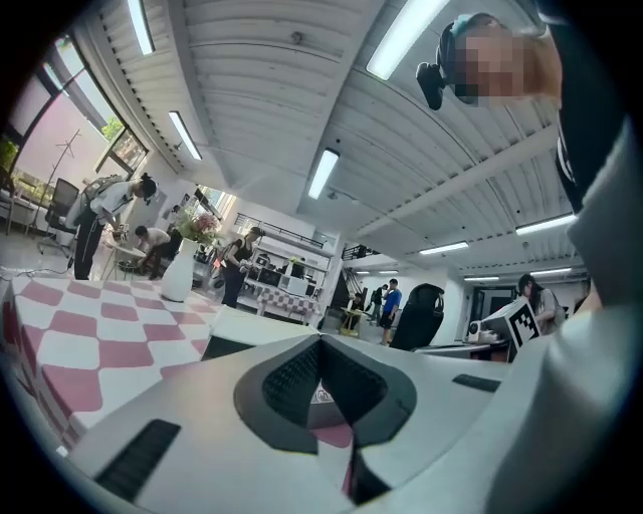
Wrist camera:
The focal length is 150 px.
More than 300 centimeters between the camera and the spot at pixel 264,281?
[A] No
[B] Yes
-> A
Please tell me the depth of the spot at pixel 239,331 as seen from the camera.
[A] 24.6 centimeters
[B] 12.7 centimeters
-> A
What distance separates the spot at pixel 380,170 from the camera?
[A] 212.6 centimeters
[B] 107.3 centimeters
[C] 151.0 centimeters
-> A
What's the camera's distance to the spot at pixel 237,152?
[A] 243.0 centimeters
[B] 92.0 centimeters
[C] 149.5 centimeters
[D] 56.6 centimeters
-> A
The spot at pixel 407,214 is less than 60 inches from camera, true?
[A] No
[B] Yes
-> A
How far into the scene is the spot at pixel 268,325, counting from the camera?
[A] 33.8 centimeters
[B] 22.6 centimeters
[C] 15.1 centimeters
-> A
